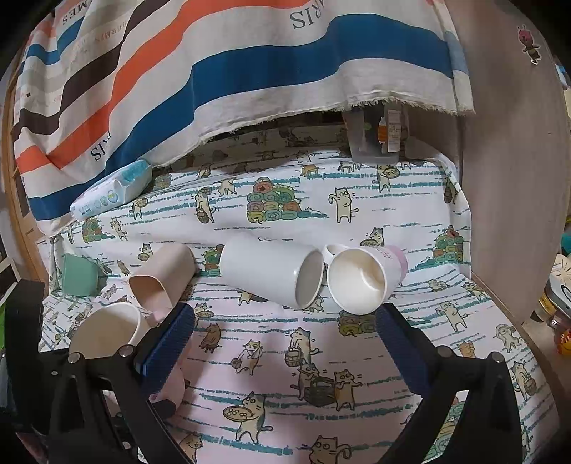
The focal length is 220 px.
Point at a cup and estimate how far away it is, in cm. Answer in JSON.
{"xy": [280, 271], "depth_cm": 23.6}
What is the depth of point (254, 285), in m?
0.260
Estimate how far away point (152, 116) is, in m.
0.287
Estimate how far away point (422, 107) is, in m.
0.179
